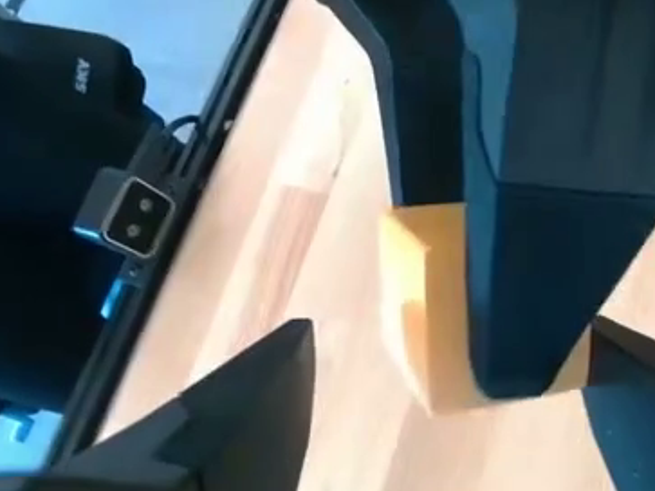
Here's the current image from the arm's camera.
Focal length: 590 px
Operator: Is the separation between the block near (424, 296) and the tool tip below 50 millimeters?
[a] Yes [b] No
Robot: a
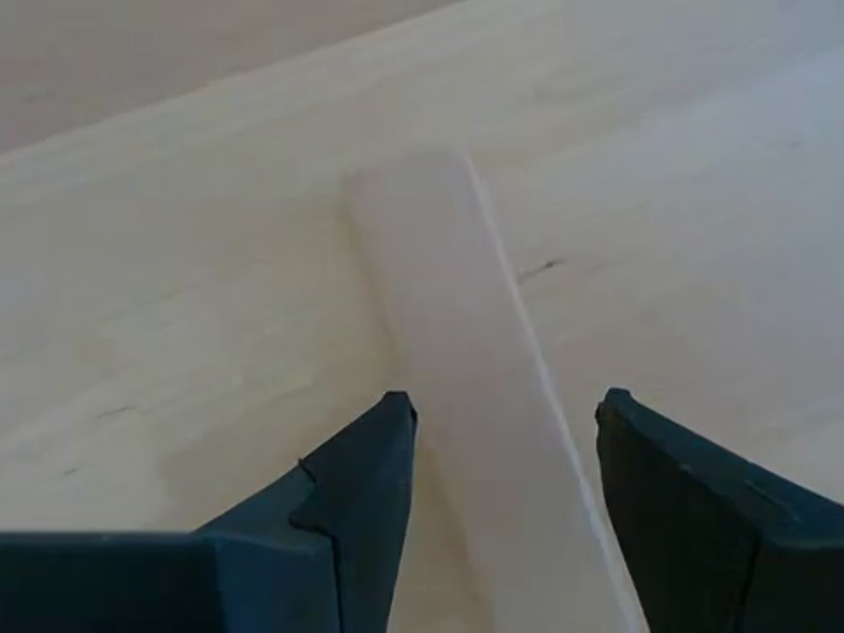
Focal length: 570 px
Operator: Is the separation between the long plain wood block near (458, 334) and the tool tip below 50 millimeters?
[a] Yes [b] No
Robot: a
